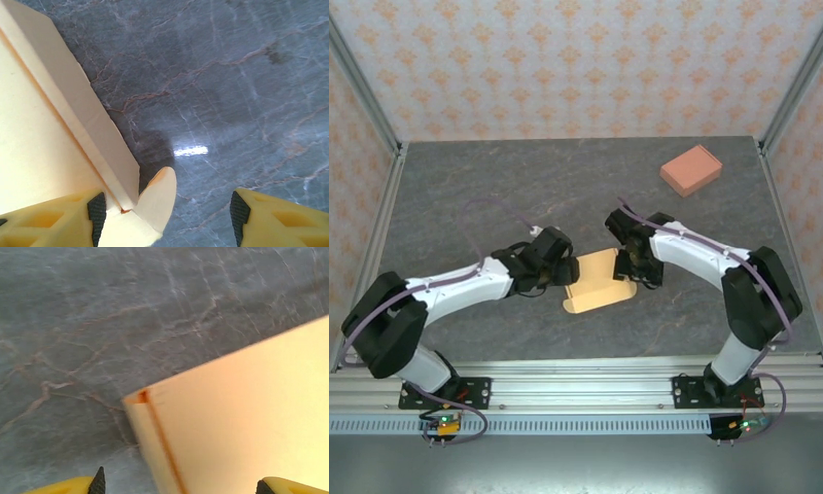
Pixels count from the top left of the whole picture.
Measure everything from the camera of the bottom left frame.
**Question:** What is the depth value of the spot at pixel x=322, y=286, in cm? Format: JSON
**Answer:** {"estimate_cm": 19.7}

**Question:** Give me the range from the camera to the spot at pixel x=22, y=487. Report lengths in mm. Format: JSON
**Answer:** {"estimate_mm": 138}

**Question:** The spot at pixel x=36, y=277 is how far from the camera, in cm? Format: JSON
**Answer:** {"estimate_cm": 15.0}

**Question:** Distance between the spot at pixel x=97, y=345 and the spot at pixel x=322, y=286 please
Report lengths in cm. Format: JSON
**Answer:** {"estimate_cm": 15.8}

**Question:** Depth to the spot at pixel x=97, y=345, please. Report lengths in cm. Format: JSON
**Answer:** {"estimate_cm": 15.4}

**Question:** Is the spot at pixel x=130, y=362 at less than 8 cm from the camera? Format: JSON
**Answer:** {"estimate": false}

